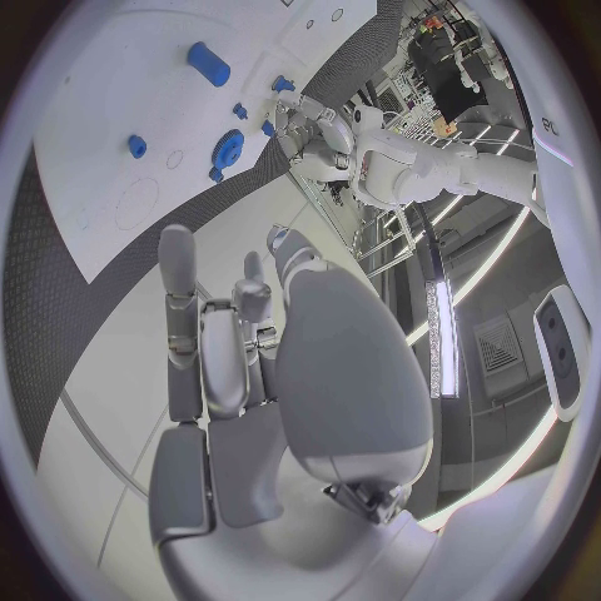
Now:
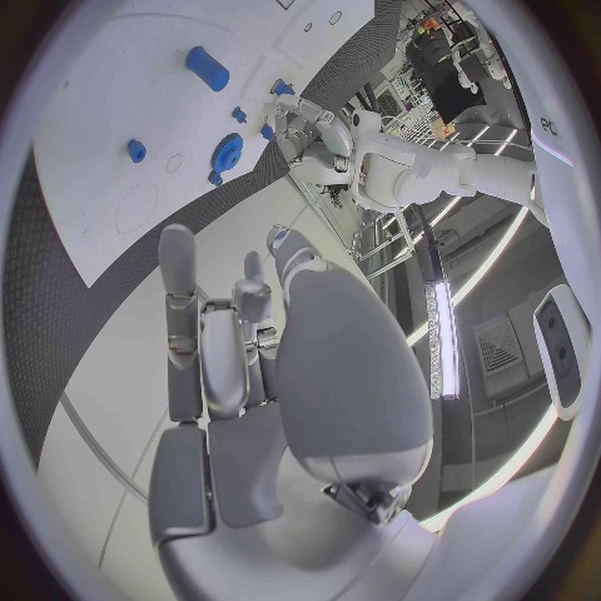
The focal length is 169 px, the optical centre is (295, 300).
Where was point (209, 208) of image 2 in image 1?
[210, 205]
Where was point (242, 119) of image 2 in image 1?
[243, 115]
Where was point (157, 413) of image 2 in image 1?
[157, 409]
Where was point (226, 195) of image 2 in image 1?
[226, 192]
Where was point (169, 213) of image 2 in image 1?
[170, 209]
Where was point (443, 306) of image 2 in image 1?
[444, 303]
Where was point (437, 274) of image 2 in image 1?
[438, 273]
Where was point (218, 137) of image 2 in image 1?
[219, 133]
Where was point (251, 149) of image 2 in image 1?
[251, 146]
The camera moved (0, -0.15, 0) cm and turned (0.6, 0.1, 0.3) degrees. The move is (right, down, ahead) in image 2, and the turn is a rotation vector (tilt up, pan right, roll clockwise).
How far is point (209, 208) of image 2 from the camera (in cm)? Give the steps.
Match in image 1: (210, 205)
Lens distortion: too large to triangulate
Depth by eye ≈ 36.2 cm
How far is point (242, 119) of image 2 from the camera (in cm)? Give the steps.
Match in image 1: (243, 115)
Lens distortion: too large to triangulate
Depth by eye ≈ 17.7 cm
